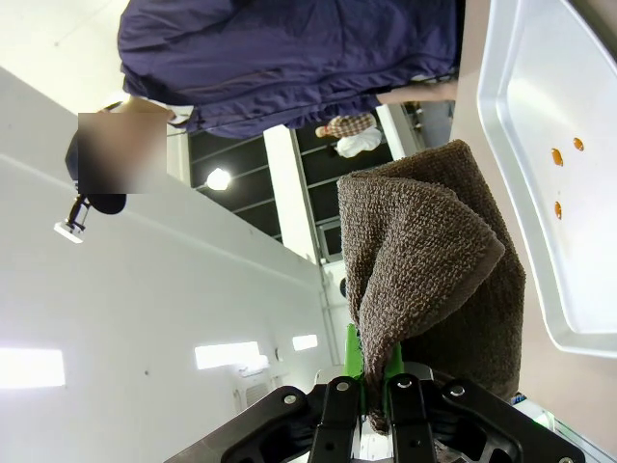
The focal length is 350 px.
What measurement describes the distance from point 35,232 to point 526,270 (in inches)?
77.31

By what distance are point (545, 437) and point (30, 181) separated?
82.16 inches

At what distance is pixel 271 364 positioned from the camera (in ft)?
11.83

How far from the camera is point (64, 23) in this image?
2.22 meters

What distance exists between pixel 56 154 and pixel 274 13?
1852mm

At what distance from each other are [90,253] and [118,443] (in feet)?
3.57

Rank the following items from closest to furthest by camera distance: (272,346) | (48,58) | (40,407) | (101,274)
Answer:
(40,407), (101,274), (48,58), (272,346)

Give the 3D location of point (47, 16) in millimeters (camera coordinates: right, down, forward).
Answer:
(-2282, -2005, 2036)

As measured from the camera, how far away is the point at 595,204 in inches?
9.63

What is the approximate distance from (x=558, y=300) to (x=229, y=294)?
10.157ft

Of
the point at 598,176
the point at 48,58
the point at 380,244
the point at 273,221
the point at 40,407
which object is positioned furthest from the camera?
the point at 273,221

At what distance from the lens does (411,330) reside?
105 mm

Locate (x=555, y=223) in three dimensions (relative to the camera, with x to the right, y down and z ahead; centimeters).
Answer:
(29.7, -2.2, 34.0)

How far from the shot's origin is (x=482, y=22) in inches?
13.85

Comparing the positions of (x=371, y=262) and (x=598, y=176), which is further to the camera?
(x=598, y=176)

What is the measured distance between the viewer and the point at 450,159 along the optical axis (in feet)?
0.44

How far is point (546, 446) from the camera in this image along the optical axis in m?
0.06

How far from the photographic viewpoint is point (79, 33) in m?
2.43

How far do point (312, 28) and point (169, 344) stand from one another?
2.22 meters

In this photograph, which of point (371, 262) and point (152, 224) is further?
point (152, 224)

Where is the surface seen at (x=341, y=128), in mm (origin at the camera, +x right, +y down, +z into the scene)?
(601, -1777, 5330)

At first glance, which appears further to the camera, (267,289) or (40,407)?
(267,289)

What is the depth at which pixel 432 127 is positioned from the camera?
4154mm
